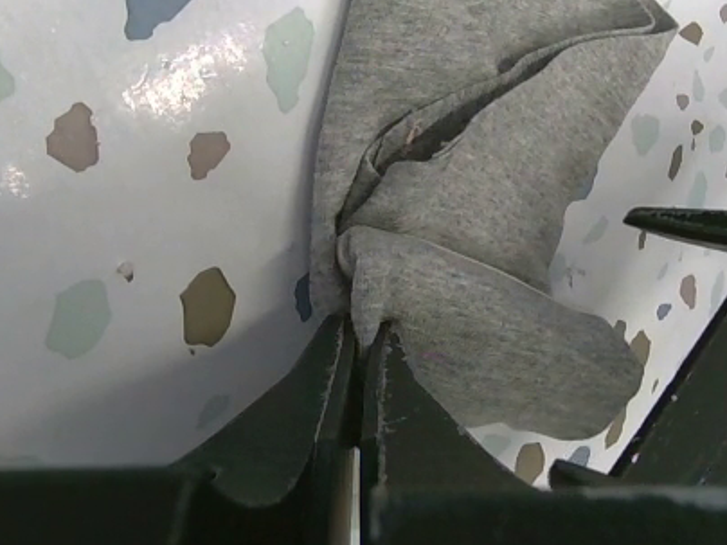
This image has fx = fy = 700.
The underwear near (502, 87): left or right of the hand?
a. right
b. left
a. right
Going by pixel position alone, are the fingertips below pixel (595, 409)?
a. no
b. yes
a. no
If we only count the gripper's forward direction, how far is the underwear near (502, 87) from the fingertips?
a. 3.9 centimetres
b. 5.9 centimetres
b. 5.9 centimetres
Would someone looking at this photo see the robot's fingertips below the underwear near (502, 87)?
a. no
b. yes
b. yes
